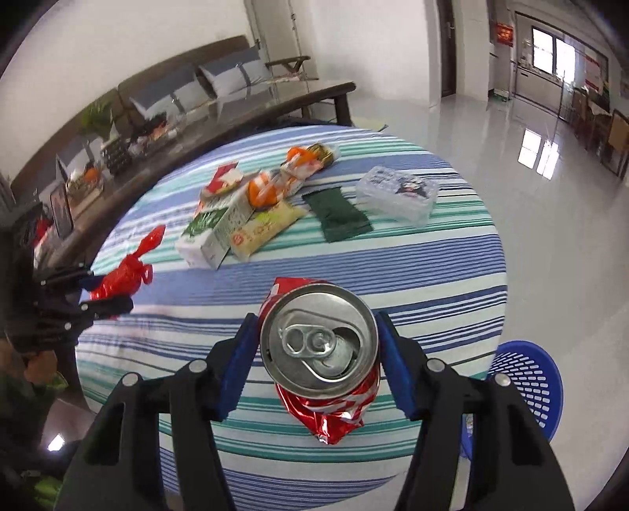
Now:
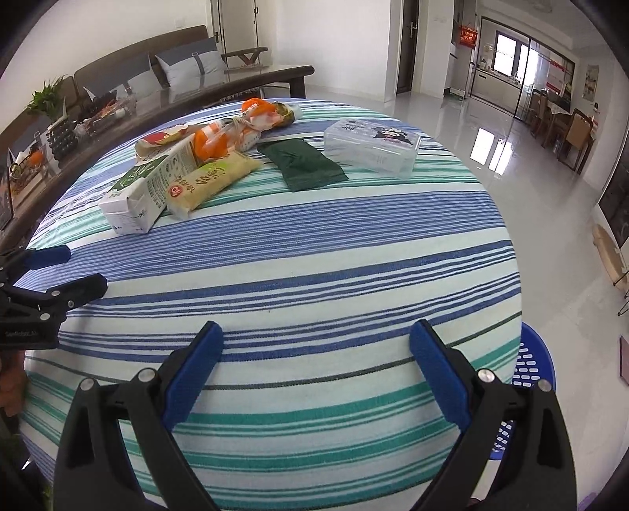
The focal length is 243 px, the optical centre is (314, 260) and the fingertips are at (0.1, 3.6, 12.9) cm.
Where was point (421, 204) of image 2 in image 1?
[429, 254]
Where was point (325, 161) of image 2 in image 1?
[355, 213]
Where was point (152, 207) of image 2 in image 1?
[219, 250]
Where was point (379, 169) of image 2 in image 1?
[400, 218]
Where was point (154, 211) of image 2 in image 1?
[221, 253]
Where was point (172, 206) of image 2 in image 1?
[235, 250]
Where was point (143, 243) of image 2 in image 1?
[214, 278]
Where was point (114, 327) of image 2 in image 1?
[195, 340]
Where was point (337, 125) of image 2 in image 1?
[366, 178]
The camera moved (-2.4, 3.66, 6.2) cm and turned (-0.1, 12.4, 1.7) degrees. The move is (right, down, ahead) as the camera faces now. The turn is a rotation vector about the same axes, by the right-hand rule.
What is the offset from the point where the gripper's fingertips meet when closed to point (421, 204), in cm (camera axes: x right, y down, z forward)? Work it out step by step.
Match in image 1: (429, 254)
Lens distortion: small
With the camera's turn undone = (429, 254) rotated by (0.1, -12.4, -1.7) degrees = (370, 252)
Shift in x = 370 - 421 = -51 px
Pixels from centre = 370 - 314 = 56 px
Depth = (focal length × move right - pixels from centre × move ahead) / shift = (243 × (-2.4) - 56 × 6.2) / (-51) = (-583.2 - 347.2) / (-51) = -930.4 / (-51) = 18.2 cm
Right of the camera ≈ 8.8 cm
Down from the camera ≈ -4.7 cm
Offset = (right, down, depth) - fingertips = (8.8, -4.7, 18.2) - (0.1, 3.6, 12.9) = (8.7, -8.3, 5.3) cm
Between the fingers? no
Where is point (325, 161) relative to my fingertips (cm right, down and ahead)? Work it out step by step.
Match in image 1: (355, 213)
Lens distortion: too large to triangulate
Estimated depth ≈ 20.4 cm
Right of the camera ≈ 1.0 cm
Down from the camera ≈ -8.9 cm
Offset = (right, down, depth) - fingertips = (1.0, -8.9, 20.4) - (0.1, 3.6, 12.9) = (0.9, -12.5, 7.5) cm
Between the fingers? no
